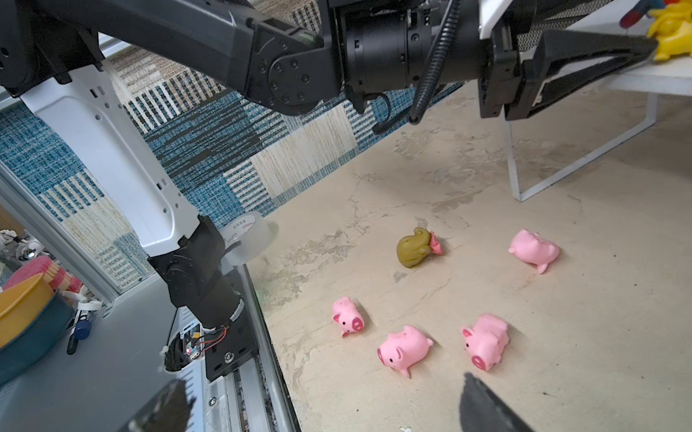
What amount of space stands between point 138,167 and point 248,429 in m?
0.29

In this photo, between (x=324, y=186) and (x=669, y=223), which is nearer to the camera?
(x=669, y=223)

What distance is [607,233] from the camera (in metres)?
0.34

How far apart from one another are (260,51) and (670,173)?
0.44m

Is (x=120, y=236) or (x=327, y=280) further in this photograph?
(x=120, y=236)

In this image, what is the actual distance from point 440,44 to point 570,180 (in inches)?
11.58

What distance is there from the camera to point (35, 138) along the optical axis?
548 mm

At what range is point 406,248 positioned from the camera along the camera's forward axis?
1.312 ft

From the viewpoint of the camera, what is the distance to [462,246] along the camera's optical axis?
40.7cm

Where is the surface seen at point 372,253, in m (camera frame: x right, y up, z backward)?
(0.036, -0.050, -0.462)

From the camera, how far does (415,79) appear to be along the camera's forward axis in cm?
26.3

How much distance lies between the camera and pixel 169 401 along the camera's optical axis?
8.1 cm

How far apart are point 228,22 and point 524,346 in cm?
35.4

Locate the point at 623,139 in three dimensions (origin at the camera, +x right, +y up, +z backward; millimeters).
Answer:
(356, 93, -440)

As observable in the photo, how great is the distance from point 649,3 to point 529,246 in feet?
0.62

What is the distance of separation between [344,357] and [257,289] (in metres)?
0.21

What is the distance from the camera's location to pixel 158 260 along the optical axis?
0.38 m

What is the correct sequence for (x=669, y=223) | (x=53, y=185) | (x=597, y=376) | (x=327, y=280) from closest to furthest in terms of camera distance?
(x=597, y=376) → (x=669, y=223) → (x=327, y=280) → (x=53, y=185)

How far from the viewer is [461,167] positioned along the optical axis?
0.54m

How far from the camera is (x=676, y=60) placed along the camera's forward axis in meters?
0.23

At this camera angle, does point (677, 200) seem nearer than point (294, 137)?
Yes

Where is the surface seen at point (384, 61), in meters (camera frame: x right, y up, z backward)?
(0.029, 0.114, -0.257)

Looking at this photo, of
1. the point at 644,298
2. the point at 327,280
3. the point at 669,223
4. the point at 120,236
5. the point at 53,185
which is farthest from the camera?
the point at 120,236
